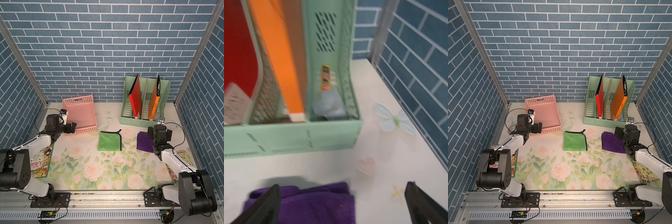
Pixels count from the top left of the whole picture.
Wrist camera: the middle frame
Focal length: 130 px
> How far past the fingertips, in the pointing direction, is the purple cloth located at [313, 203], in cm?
The approach depth from the fingertips to the purple cloth located at [313, 203] is about 5.1 cm.
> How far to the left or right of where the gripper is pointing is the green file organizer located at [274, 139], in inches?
The lateral offset of the green file organizer located at [274, 139] from the gripper fingertips is 4.0 in to the left.
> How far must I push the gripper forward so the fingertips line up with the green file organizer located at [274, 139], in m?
Along the tool axis, the green file organizer located at [274, 139] sits beyond the tool tip by 0.098 m.
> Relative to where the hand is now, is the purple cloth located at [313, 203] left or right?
Compared with the jaws, the purple cloth located at [313, 203] is off to the left.
